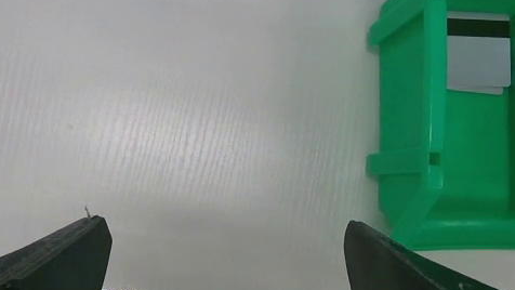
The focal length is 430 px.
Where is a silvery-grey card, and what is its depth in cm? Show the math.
Pixel: (479, 54)
Edge pixels: (479, 15), (479, 92)
Apparent size = 92 - 15 = 77 px
Actual size ~ 5.5 cm
Depth = focal length * actual size / apparent size = 430 * 5.5 / 77 = 30.7 cm
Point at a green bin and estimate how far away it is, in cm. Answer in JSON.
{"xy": [405, 78], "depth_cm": 25.4}
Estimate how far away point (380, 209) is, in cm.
29.1
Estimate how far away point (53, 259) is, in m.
0.105
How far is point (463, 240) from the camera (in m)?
0.265
